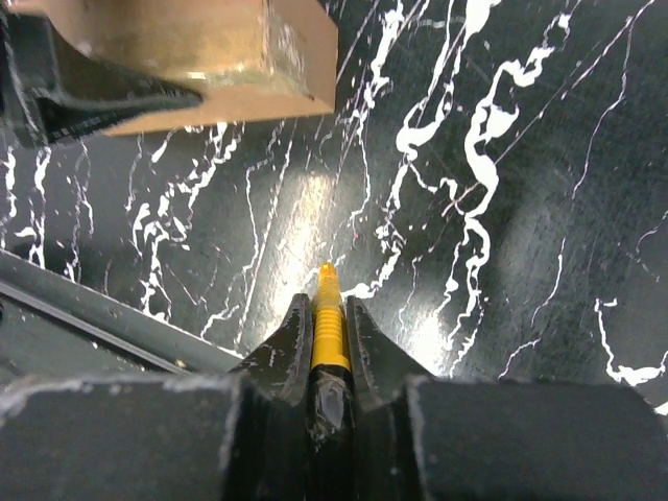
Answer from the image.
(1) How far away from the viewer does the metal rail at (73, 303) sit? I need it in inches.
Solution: around 13.7 in
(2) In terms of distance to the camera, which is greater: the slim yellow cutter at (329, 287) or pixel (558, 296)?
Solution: pixel (558, 296)
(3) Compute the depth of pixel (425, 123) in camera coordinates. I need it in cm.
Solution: around 24.4 cm
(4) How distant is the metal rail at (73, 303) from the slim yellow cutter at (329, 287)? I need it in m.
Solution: around 0.300 m
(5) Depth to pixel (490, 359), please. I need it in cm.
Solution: around 24.8 cm
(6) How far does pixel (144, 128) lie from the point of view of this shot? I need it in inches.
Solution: around 11.4 in
